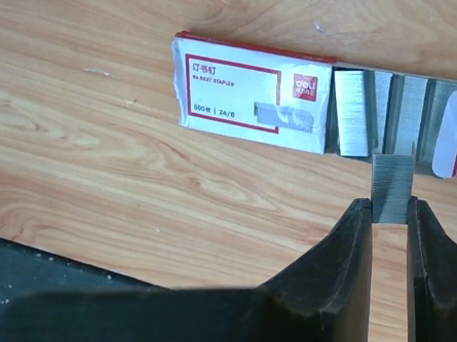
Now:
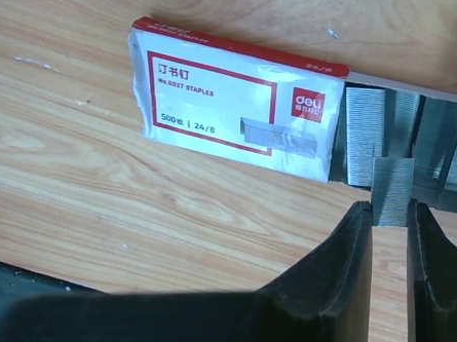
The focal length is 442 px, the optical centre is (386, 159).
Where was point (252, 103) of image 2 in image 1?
[263, 89]
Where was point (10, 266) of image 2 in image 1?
[63, 258]
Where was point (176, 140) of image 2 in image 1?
[204, 126]
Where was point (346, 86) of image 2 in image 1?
[334, 70]
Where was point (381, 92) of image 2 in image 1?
[361, 73]
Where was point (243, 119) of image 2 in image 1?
[256, 103]
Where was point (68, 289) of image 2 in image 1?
[109, 277]
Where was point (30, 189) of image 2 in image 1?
[85, 182]
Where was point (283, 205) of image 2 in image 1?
[287, 181]
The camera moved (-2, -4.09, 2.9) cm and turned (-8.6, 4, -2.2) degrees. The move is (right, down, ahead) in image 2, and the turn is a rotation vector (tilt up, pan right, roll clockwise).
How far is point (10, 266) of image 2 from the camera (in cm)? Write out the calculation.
In image 1: (63, 258)
Lens distortion: too large to triangulate
Depth by eye ≈ 21.8 cm
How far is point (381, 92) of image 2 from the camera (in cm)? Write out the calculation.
In image 1: (361, 73)
Lens distortion: small
With the camera's turn undone = (361, 73) rotated by (8.6, -4, 2.2) degrees = (333, -1)
Disparity in y = -1 - 92 = -93 px
Pixels from centre = -1 - 159 = -160 px
Depth = (focal length * move down - pixels from centre * move ahead) / disparity = (442 * (-4.09) - (-160) * 2.9) / (-93) = (-1807.78 - (-464)) / (-93) = -1343.78 / (-93) = 14.4 cm
